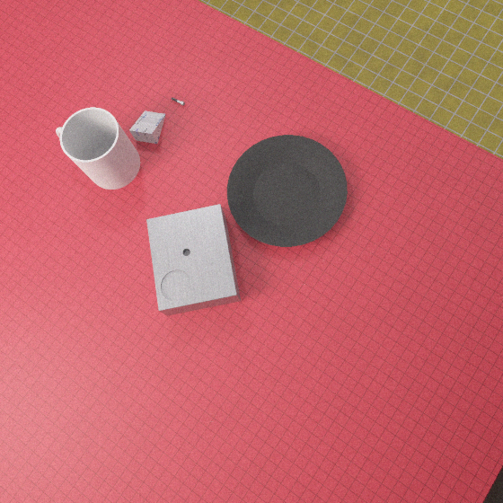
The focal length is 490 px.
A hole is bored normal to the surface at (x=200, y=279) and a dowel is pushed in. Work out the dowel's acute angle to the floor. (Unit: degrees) 90
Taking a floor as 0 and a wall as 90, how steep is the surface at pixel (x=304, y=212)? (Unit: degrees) 0
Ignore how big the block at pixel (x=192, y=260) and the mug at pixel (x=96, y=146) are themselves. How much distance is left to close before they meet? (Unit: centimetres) 10
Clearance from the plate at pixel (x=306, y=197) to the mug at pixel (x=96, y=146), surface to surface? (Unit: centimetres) 16
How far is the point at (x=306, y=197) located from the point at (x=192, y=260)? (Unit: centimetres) 22
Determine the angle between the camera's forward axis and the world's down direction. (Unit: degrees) 16
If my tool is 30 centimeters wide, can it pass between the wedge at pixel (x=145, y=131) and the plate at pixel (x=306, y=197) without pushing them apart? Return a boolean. false
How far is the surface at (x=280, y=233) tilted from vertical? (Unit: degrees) 64
